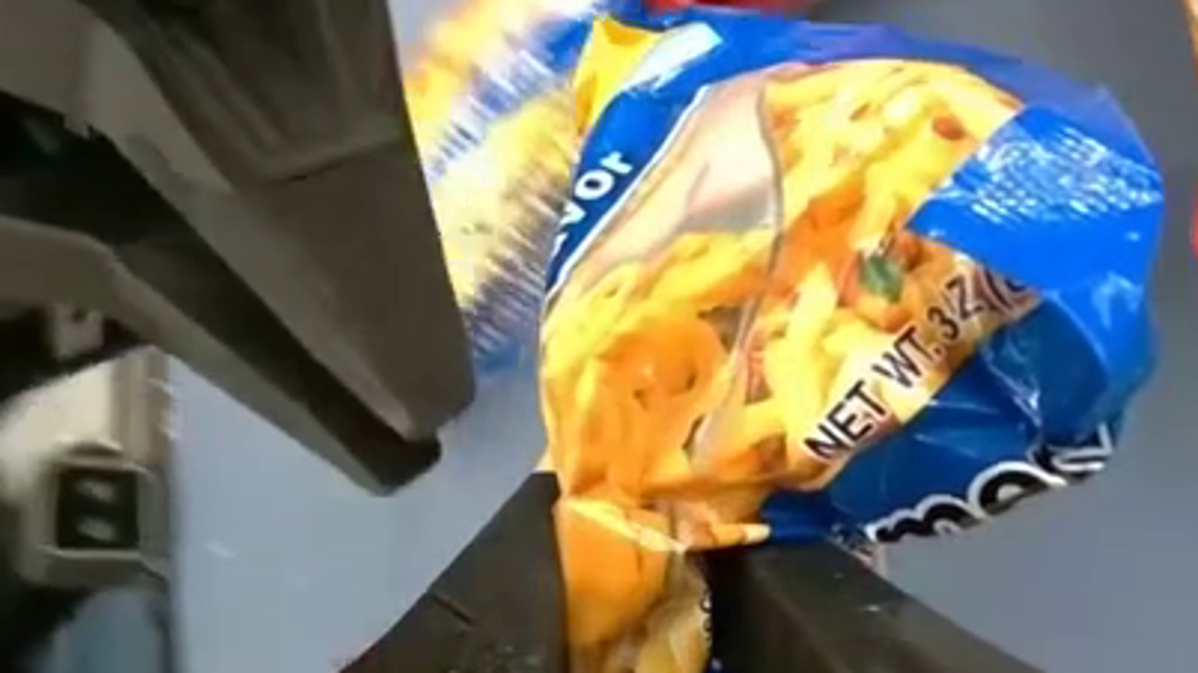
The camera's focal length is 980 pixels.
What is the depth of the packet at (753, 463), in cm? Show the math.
Physical span ~ 4.7 cm
Opposite edges: (549, 448), (1054, 486)
Span in pixels = sqrt((1054 - 549)**2 + (486 - 448)**2) = 506 px
Depth = focal length * physical span / span in pixels = 980 * 4.7 / 506 = 9.1 cm
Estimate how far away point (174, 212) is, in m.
0.138
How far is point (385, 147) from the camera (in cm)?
12.3
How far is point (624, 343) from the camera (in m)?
0.091
